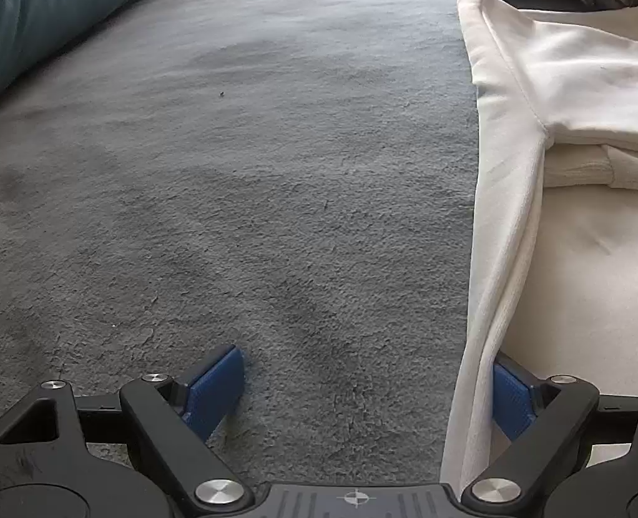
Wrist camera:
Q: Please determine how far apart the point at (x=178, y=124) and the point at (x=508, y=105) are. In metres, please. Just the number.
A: 0.196
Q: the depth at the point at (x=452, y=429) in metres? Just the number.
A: 0.132
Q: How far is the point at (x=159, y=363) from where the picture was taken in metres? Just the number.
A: 0.166
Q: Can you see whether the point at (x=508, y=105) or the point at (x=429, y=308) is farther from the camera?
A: point at (x=508, y=105)
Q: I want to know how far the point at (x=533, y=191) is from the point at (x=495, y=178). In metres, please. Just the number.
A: 0.020
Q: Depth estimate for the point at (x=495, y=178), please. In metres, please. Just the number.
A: 0.188
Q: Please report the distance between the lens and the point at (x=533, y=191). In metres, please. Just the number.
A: 0.174
